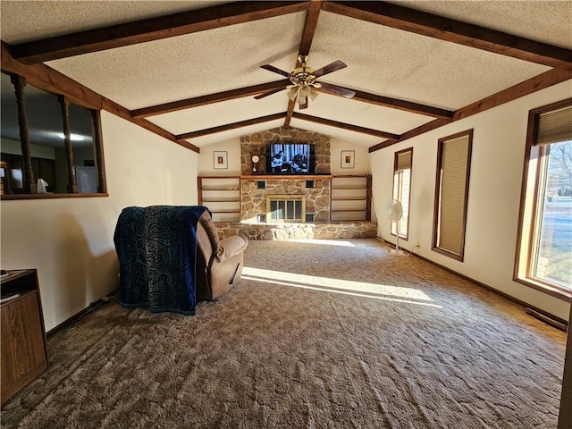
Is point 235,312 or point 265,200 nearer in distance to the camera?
point 235,312

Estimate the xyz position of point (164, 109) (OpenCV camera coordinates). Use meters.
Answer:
(-1.73, -1.50, 3.69)

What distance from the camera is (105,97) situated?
306 centimetres

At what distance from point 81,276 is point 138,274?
1.79 feet

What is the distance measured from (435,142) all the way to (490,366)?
3.48 m

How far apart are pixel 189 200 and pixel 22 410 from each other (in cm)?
509

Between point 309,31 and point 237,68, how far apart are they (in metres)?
0.99

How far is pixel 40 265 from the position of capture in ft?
7.06

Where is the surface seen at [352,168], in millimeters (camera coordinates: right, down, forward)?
(1859, -1285, 7227)

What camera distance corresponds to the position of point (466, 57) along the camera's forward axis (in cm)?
246

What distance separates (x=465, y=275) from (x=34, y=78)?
5179 mm

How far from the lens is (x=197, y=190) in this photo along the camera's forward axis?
6816 millimetres

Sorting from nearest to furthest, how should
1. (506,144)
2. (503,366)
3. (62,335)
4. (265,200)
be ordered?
(503,366), (62,335), (506,144), (265,200)

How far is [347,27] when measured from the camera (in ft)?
7.70

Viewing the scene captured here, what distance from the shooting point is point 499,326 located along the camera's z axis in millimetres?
2342

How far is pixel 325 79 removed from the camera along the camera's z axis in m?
3.66

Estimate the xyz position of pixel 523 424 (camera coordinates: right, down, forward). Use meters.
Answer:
(1.26, 1.12, 1.37)

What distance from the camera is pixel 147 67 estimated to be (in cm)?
257

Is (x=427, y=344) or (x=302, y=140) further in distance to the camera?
(x=302, y=140)

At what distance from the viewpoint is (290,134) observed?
712 centimetres

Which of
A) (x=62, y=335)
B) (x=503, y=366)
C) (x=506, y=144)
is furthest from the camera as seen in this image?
(x=506, y=144)

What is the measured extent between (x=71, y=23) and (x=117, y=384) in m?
2.49

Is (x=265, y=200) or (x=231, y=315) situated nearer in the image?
(x=231, y=315)
